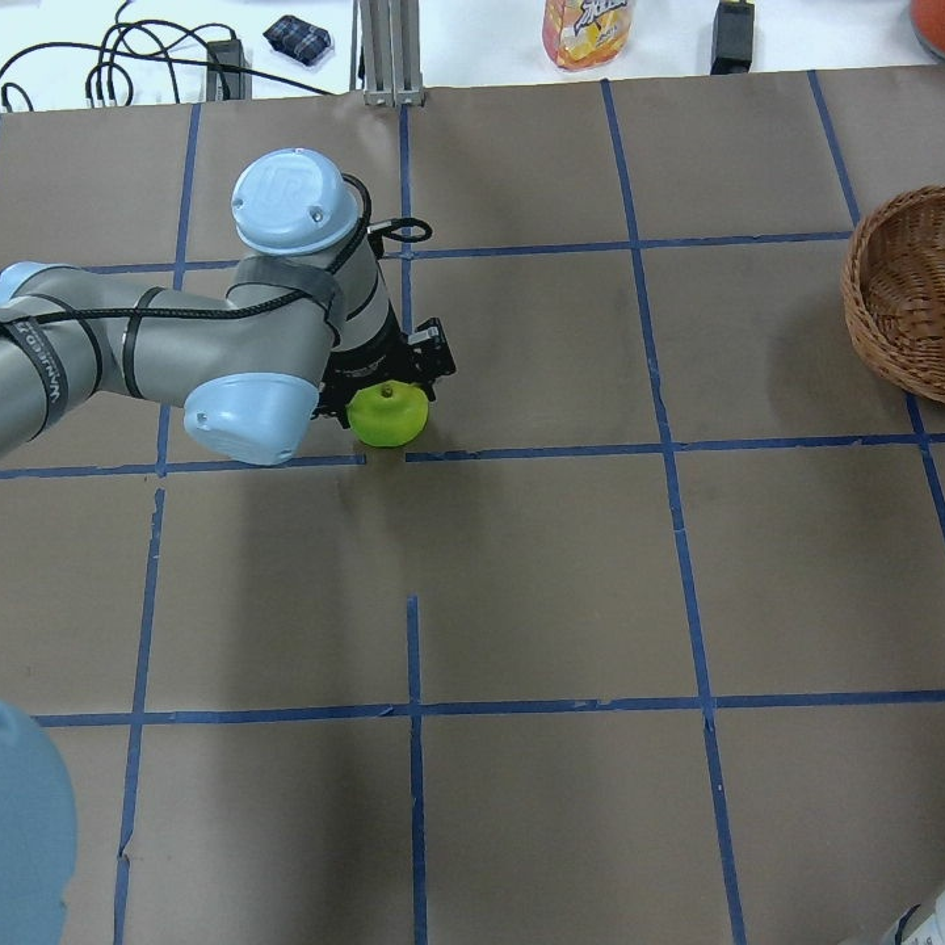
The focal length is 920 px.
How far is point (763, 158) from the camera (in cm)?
100.6
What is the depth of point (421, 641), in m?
0.807
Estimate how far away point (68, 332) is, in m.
0.553
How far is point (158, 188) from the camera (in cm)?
104.1
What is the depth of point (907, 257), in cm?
91.9
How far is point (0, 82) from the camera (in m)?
1.181
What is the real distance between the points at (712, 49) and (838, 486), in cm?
64.0
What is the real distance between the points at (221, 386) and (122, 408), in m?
0.405
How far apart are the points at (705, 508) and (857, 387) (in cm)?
20.5
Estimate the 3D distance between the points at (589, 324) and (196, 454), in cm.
41.9
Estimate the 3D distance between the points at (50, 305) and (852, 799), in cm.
71.0
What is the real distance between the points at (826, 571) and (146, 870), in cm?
63.6
